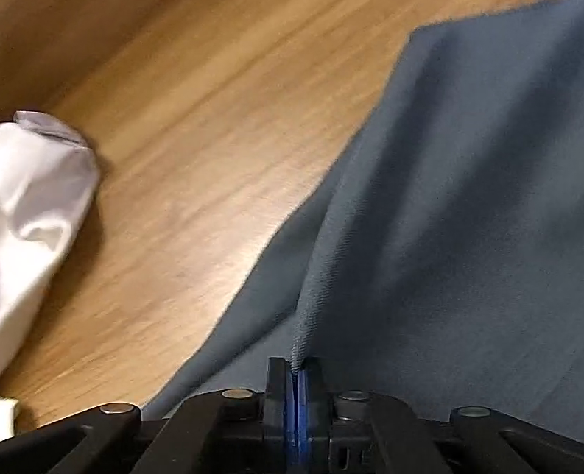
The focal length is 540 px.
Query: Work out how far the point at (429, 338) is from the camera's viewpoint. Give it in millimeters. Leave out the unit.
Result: 197
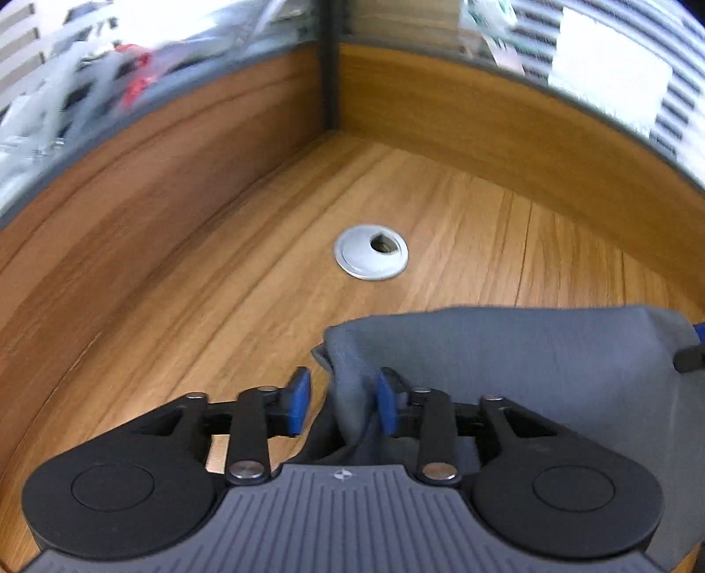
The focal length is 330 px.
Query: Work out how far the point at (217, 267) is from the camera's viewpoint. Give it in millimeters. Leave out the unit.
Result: 266
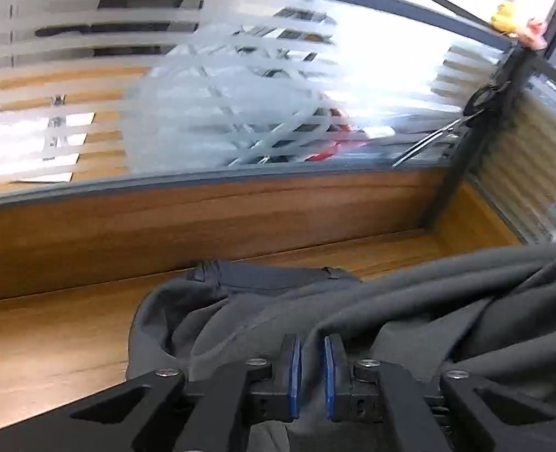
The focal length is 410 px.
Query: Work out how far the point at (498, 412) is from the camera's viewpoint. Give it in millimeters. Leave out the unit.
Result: 71
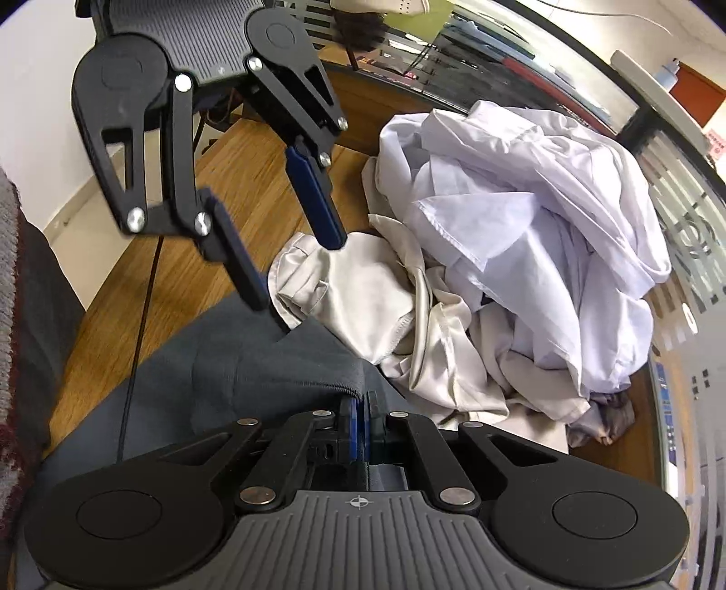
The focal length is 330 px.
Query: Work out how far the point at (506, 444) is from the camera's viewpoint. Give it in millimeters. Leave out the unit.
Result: 72
